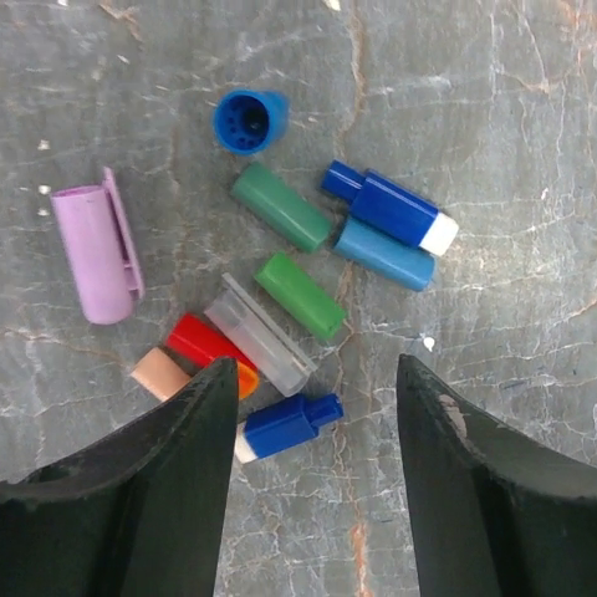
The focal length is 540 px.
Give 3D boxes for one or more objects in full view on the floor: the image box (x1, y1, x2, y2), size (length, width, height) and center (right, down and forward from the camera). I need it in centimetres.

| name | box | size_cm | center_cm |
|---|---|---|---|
| blue plastic cap | [213, 90, 289, 155] | [1.6, 1.4, 3.1] | [-1.1, -4.7, 14.3] |
| purple pen cap | [51, 168, 144, 325] | [4.2, 1.5, 2.2] | [-5.7, -1.6, 16.4] |

